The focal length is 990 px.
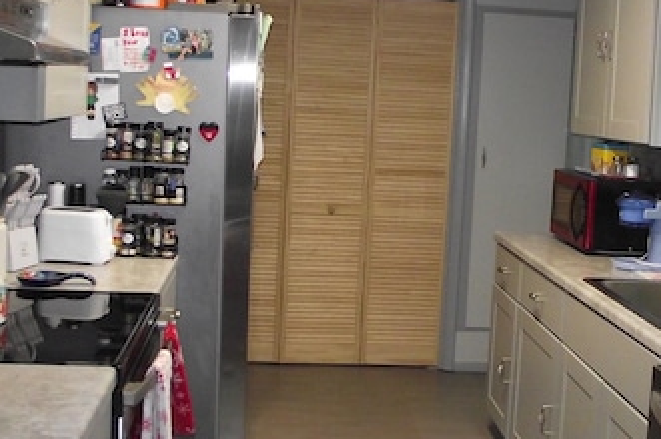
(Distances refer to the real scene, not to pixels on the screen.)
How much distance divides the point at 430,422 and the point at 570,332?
147cm

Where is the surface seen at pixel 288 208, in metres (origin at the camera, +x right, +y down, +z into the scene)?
(-0.21, -0.06, 5.17)

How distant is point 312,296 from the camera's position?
525 centimetres

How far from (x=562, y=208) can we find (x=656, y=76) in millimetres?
780

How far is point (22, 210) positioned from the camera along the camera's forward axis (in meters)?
3.08

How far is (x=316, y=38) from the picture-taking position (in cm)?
508

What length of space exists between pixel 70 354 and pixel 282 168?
302cm

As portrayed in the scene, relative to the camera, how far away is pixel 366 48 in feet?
16.8

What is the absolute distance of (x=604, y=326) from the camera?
2860 mm

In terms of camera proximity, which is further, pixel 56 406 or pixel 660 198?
pixel 660 198

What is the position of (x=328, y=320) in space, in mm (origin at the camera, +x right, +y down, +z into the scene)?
(-6, 530, 5270)

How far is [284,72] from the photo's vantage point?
16.7 feet

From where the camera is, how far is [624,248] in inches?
145

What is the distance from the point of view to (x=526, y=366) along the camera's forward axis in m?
3.70

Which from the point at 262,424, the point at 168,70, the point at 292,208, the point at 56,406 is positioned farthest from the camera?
the point at 292,208

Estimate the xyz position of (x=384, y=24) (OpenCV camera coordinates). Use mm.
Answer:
(280, -1011, 5105)

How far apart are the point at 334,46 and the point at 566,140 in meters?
1.32

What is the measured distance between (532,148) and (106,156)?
2.57 metres

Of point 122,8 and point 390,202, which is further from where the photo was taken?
point 390,202

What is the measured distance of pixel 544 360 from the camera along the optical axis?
3.47m

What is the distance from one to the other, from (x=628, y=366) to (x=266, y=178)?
2806mm

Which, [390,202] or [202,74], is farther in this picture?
[390,202]

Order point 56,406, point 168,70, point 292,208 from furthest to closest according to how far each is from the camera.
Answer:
point 292,208, point 168,70, point 56,406
